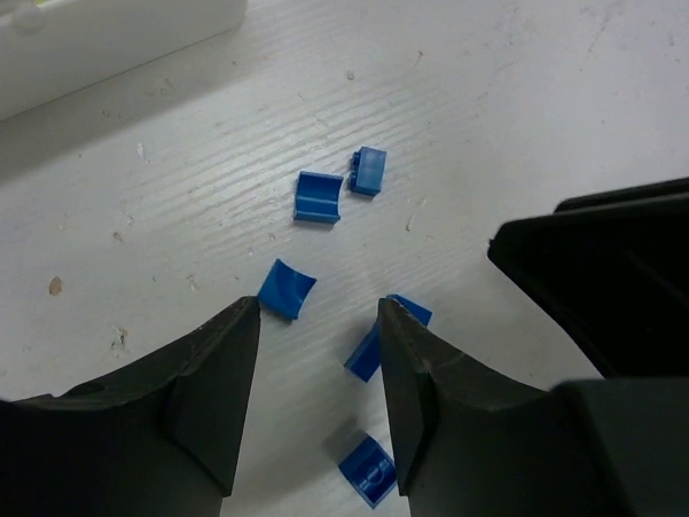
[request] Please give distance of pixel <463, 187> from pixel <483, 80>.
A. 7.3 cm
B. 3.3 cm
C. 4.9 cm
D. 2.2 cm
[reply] C
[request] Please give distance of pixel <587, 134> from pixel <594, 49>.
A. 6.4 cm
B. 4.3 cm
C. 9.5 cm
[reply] B
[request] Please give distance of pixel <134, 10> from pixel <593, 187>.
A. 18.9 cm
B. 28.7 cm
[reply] A
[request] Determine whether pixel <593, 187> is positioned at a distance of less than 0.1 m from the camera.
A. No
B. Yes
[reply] A
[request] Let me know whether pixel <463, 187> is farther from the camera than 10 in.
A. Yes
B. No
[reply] B
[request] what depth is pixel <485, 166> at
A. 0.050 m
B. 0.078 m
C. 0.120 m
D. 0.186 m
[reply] D
